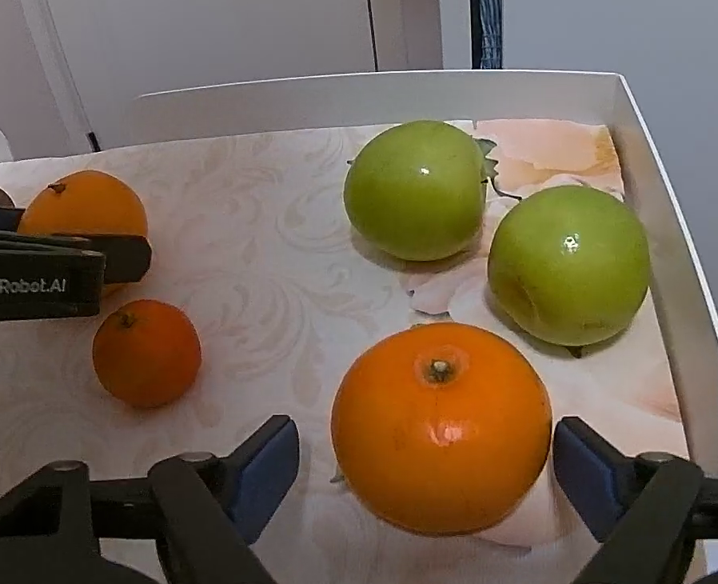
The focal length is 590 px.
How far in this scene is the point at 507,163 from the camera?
271 millimetres

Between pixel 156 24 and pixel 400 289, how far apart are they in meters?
1.198

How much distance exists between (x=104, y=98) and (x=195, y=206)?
1.242 meters

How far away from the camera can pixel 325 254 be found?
24.8 cm

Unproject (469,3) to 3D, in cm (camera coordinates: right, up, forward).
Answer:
(6.2, 17.0, 31.8)

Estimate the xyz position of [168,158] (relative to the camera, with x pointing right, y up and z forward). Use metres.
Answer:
(-0.109, 0.074, 0.320)

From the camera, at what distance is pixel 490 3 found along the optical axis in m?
0.316

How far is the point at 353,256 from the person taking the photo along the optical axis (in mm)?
244

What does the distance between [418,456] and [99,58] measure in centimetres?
140.4

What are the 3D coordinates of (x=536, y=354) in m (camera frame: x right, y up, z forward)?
(0.060, -0.021, 0.194)

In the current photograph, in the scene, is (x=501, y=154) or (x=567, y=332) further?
(x=501, y=154)

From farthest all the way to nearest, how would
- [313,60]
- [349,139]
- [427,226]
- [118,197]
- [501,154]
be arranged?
[313,60] > [349,139] > [501,154] > [118,197] > [427,226]

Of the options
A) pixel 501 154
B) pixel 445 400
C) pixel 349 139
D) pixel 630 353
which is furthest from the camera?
pixel 349 139

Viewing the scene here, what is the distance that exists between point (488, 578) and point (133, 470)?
0.118 meters

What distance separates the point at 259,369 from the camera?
0.208 m

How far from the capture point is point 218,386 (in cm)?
20.5

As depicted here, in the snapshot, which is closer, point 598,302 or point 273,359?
point 598,302

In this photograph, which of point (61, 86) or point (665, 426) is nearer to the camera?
point (665, 426)

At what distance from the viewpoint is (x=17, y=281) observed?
147 mm

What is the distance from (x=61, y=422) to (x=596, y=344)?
0.196 meters

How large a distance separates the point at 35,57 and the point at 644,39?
1391 mm

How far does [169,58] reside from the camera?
1.220 metres

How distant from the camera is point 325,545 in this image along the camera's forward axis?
0.512ft
